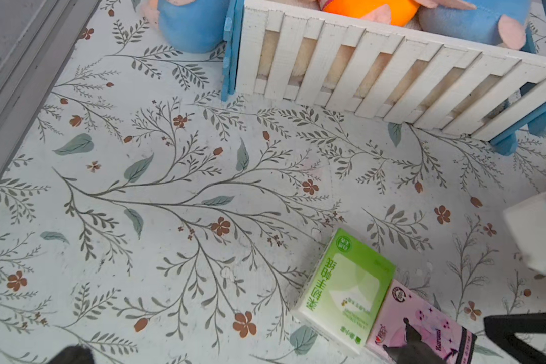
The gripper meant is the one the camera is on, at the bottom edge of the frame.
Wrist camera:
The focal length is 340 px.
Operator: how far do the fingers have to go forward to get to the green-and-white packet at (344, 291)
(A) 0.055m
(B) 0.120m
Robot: B
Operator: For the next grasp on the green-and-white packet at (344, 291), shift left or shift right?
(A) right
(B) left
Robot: A
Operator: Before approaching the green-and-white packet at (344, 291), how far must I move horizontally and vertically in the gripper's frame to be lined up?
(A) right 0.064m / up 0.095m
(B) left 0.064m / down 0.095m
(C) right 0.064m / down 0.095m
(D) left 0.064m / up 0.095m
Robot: C
